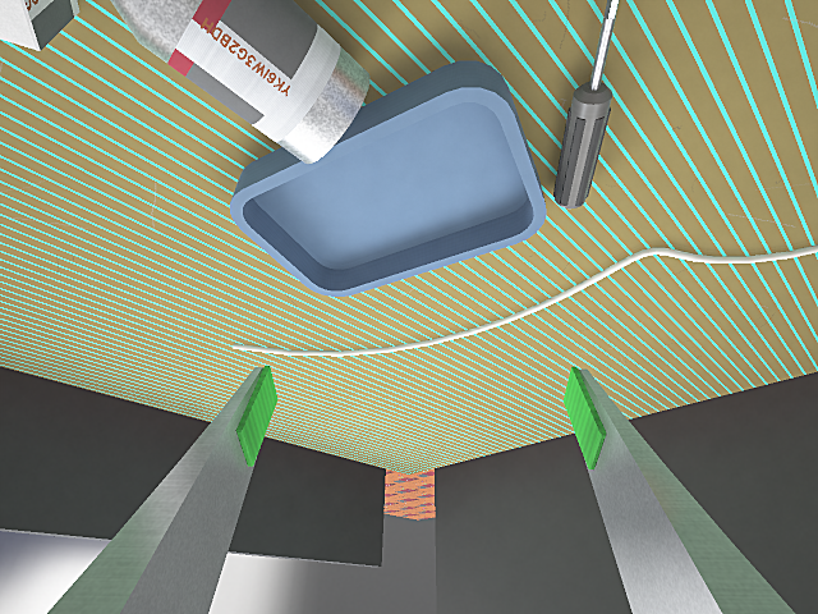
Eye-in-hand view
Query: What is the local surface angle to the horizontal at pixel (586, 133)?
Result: 7°.
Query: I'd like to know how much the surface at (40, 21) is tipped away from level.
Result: 90°.
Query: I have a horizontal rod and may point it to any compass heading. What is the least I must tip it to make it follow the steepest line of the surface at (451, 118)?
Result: 0°.
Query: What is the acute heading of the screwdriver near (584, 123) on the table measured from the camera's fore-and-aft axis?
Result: 8°.
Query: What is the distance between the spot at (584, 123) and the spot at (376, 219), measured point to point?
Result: 12.2 cm.
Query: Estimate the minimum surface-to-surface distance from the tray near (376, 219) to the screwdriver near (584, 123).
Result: 0.6 cm.
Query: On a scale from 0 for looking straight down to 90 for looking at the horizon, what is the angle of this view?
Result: 55°.
